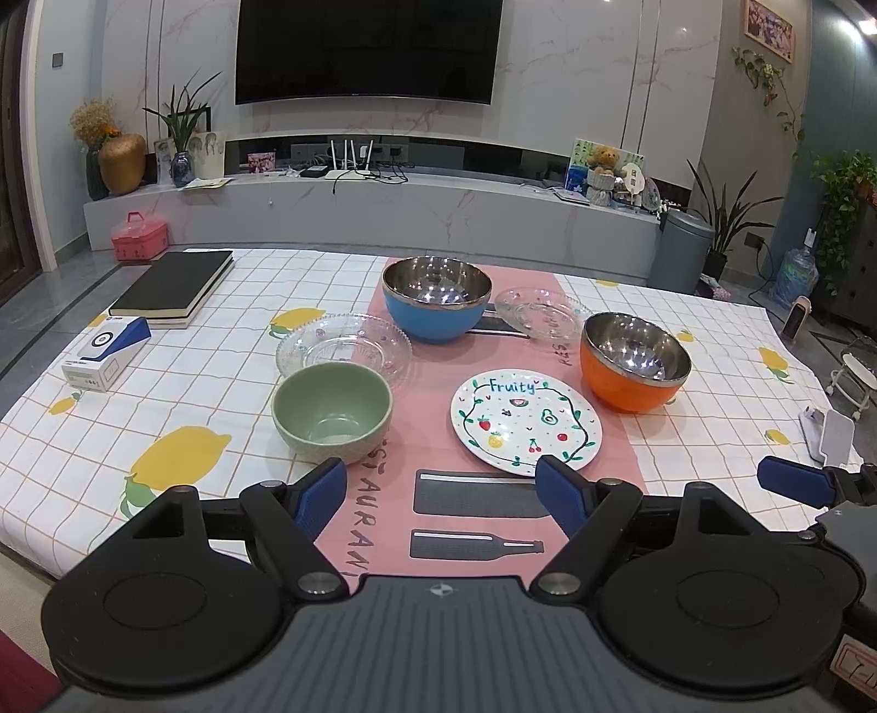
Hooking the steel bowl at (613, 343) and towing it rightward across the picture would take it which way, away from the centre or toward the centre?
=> Away from the centre.
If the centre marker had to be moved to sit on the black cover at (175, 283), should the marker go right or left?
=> Left.
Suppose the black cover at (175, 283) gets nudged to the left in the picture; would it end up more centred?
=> No.
